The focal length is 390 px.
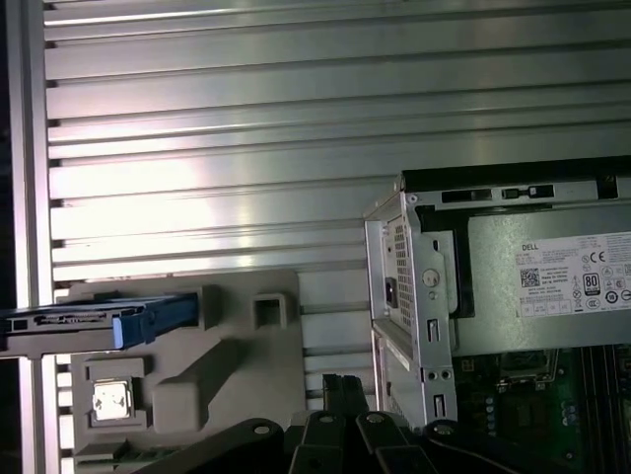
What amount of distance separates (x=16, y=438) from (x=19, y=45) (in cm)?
38.5

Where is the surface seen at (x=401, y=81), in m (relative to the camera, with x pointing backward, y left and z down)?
(-0.381, -0.085, -0.157)

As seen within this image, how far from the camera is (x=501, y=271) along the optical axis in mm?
214

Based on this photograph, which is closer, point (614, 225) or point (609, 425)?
point (614, 225)

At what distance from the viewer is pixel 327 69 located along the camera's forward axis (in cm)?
38.1

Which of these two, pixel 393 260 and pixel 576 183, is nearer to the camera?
pixel 576 183

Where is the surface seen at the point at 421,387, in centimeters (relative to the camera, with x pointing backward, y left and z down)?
(-19.8, -5.4, 7.4)

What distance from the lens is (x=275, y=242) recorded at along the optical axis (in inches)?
14.73

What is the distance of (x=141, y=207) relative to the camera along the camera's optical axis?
14.80 inches

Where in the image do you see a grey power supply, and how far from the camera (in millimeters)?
[552,297], 214 millimeters

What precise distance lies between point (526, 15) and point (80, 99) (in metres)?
0.451

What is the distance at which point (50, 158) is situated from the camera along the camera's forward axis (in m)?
0.378

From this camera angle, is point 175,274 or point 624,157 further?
point 175,274

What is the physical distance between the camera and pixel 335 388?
14.5 cm

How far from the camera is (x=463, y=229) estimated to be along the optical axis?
205mm

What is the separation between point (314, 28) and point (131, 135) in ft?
0.684

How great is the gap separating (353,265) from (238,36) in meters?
0.252

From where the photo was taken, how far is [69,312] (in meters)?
0.223

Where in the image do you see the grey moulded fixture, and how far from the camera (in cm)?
(245, 374), 36.3 cm
